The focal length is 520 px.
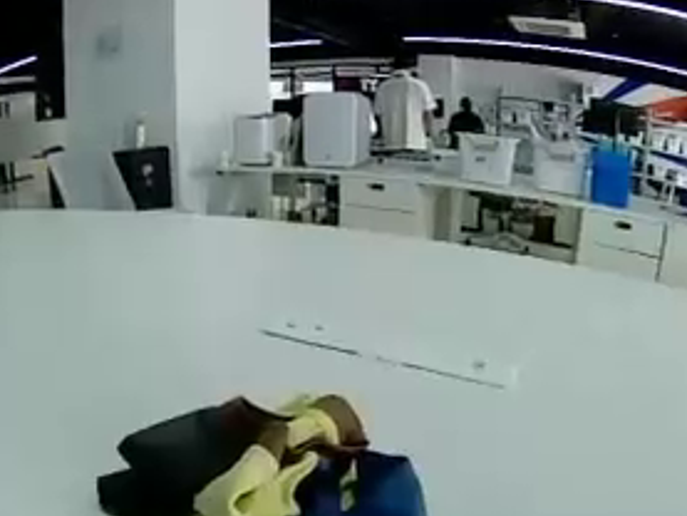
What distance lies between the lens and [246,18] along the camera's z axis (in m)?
3.172

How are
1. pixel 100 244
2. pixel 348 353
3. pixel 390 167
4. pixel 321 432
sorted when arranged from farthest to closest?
pixel 390 167, pixel 100 244, pixel 348 353, pixel 321 432

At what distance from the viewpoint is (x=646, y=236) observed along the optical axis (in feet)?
6.593

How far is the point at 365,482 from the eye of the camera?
27.1cm

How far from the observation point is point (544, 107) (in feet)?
20.057

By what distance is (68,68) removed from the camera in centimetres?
298.3

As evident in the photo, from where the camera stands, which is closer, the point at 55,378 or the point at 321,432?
the point at 321,432

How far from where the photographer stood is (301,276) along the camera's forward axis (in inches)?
33.50

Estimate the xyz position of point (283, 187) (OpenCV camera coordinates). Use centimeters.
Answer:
(-38.5, -47.5, 344.9)

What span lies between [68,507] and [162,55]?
2.876 meters

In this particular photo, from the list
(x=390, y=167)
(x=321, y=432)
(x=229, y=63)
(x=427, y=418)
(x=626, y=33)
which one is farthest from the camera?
(x=626, y=33)

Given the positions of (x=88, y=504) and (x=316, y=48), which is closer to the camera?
(x=88, y=504)

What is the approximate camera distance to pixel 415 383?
51.1 cm

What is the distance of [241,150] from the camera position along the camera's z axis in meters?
2.761

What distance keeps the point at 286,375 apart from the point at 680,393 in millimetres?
462

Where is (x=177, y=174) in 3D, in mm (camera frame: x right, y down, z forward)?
(-913, -489, 2815)

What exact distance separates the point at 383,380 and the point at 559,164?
2.068m

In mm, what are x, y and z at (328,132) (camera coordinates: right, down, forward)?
(-62, -620, 2530)

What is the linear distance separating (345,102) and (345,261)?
5.590 feet

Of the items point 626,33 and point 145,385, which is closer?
point 145,385

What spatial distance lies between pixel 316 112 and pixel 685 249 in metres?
1.822

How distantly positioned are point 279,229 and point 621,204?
1738 mm

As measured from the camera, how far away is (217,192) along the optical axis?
3.087m
